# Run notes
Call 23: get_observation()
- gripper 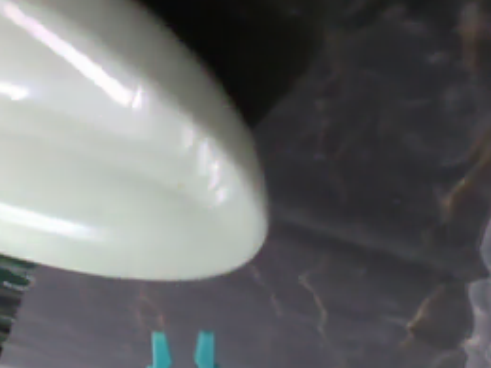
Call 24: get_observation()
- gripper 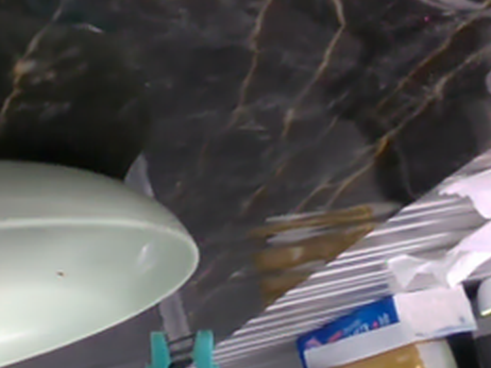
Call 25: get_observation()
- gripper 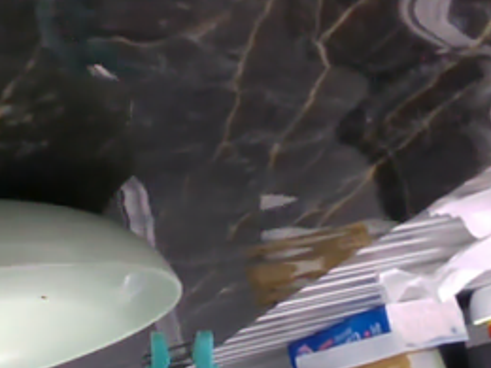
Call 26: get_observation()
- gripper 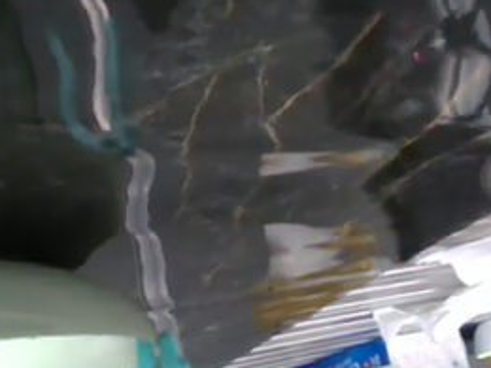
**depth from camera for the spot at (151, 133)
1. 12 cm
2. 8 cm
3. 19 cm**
3. 19 cm

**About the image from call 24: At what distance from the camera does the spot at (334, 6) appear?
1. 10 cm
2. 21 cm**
2. 21 cm

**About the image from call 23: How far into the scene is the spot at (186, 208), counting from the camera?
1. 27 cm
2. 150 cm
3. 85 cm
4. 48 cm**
1. 27 cm

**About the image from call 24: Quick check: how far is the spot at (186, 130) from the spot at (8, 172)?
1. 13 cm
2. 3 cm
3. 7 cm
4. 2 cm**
3. 7 cm

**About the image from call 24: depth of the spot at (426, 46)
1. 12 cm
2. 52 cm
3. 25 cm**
3. 25 cm

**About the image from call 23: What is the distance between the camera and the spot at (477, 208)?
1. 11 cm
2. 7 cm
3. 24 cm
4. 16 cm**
3. 24 cm

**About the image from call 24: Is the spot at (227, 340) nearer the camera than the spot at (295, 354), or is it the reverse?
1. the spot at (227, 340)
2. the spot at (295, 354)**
1. the spot at (227, 340)

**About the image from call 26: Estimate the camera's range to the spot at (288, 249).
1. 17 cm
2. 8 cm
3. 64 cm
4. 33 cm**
4. 33 cm

